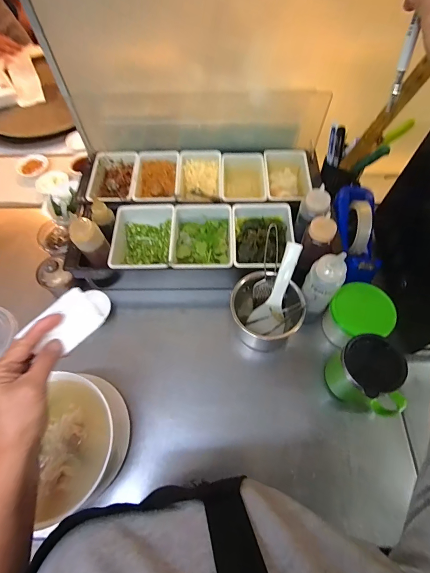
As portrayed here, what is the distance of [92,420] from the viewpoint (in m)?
0.437

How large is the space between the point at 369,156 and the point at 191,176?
351 mm

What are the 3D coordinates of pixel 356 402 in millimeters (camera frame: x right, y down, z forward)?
(229, 188, 499)

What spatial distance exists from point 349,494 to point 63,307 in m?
0.475

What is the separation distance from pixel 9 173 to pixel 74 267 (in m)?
0.420

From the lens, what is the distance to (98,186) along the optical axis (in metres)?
0.663

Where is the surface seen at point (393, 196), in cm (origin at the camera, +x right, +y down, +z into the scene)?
(32.9, -16.6, 56.7)

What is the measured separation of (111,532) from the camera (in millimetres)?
252

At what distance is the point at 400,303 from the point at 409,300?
0.019 m

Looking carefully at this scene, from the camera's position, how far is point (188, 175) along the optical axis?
670 mm

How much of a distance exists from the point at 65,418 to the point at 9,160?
679 millimetres

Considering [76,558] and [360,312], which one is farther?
[360,312]

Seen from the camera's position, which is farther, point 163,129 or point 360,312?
point 163,129

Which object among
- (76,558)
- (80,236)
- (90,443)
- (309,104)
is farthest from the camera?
(309,104)

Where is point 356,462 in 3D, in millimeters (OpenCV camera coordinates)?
(215, 267, 467)

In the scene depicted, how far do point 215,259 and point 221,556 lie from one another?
433mm

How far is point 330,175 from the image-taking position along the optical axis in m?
0.639

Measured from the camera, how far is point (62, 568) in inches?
9.05

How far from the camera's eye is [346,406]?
19.77 inches

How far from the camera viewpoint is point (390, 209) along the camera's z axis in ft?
1.879

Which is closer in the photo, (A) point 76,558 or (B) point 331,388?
(A) point 76,558

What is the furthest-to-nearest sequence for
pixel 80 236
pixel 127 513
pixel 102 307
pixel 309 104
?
pixel 309 104
pixel 102 307
pixel 80 236
pixel 127 513

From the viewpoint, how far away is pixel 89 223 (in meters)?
0.498
